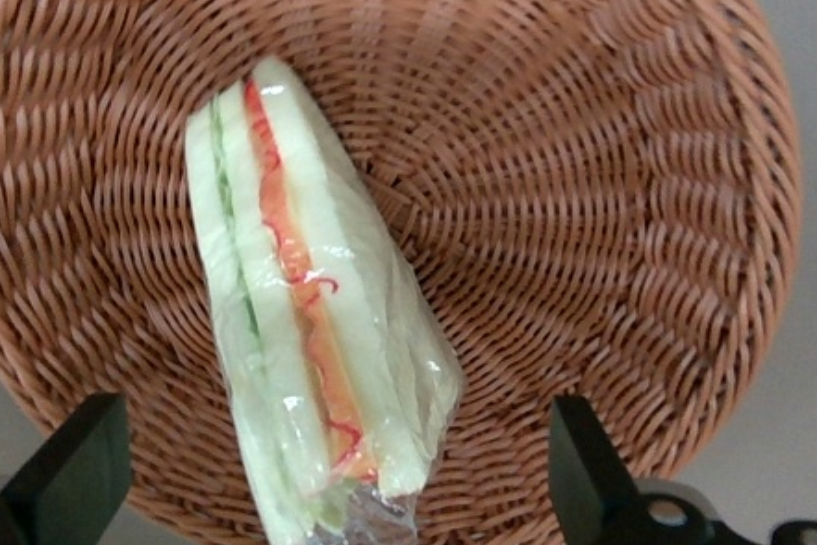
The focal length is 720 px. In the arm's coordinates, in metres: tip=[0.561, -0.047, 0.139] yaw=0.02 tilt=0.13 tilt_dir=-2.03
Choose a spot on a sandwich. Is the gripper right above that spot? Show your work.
Sandwich: at (310, 334)
Spot straight below the gripper: (362, 322)
Offset right in the image ≈ -0.015 m
Offset up in the image ≈ -0.005 m
Image right, in the arm's axes = (cos(yaw), sin(yaw)) = (cos(0.02), sin(0.02)) = (1.000, 0.020)
Image up, in the arm's axes = (-sin(yaw), cos(yaw)) = (-0.020, 1.000)
Move = offset right × image right + offset up × image up = -0.015 × (1.000, 0.020) + (-0.005) × (-0.020, 1.000) = (-0.015, -0.005) m
Goal = tip + move = (0.561, -0.047) + (-0.015, -0.005) = (0.546, -0.052) m
Length of the move = √((-0.015)² + (-0.005)²) = 0.016 m
Lined up (within 0.02 m)? 0.016 < 0.02, so yes
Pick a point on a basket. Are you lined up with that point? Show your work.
Basket: at (578, 54)
Spot straight below the gripper: (362, 322)
Offset right in the image ≈ 0.071 m
Offset up in the image ≈ 0.065 m
Image right, in the arm's axes = (cos(yaw), sin(yaw)) = (cos(0.02), sin(0.02)) = (1.000, 0.020)
Image up, in the arm's axes = (-sin(yaw), cos(yaw)) = (-0.020, 1.000)
Move = offset right × image right + offset up × image up = 0.071 × (1.000, 0.020) + 0.065 × (-0.020, 1.000) = (0.070, 0.066) m
Goal = tip + move = (0.561, -0.047) + (0.070, 0.066) = (0.631, 0.019) m
Length of the move = √(0.070² + 0.066²) = 0.096 m
Lined up (within 0.02 m)? 0.096 ≥ 0.02, so no
